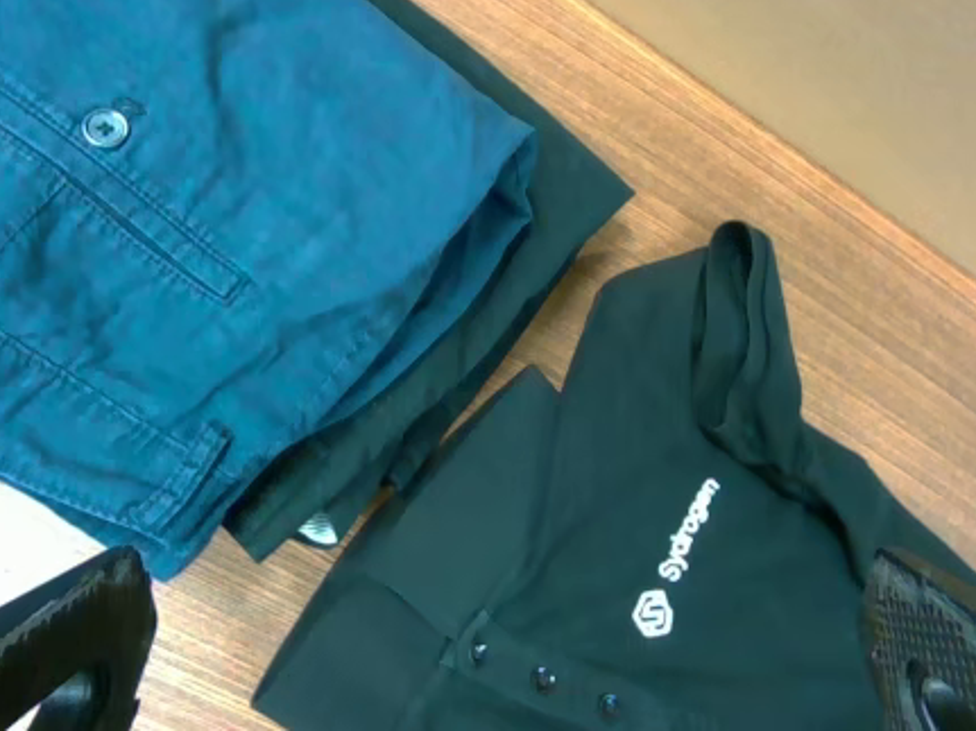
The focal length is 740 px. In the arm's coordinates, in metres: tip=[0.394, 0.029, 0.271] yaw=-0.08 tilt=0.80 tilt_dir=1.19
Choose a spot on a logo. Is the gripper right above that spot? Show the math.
Logo: pixel (655, 609)
Spot straight below the gripper: (338, 558)
Error right in the picture ~ 0.168 m
Error up in the picture ~ -0.026 m
Picture right, in the arm's axes = (cos(yaw), sin(yaw)) = (cos(-0.08), sin(-0.08)) = (0.997, -0.080)
Picture up, in the arm's axes = (-sin(yaw), cos(yaw)) = (0.080, 0.997)
Move = error right * picture right + error up * picture up = 0.168 * (0.997, -0.080) + (-0.026) * (0.080, 0.997) = (0.165, -0.039) m
Target = tip + move = (0.394, 0.029) + (0.165, -0.039) = (0.559, -0.010) m
Distance to move = sqrt(0.165**2 + (-0.039)**2) = 0.170 m
Lined up (within 0.02 m)? 0.170 >= 0.02, so no
